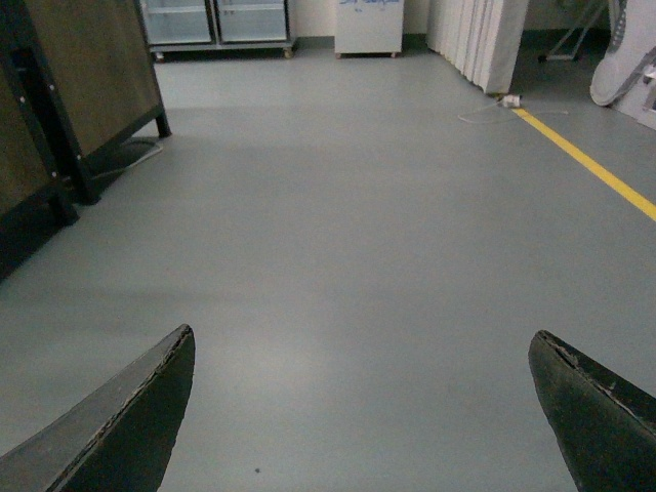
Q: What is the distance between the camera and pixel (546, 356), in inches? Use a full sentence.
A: Measured from the camera, pixel (546, 356) is 3.6 inches away.
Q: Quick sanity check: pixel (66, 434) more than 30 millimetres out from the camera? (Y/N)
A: Y
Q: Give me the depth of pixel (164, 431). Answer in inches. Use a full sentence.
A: The z-distance from the camera to pixel (164, 431) is 3.3 inches.
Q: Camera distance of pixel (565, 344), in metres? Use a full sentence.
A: The camera is separated from pixel (565, 344) by 0.090 metres.
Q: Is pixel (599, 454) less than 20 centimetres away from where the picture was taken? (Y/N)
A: Y
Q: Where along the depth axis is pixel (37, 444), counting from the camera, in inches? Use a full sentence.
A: Pixel (37, 444) is at a depth of 2.5 inches.
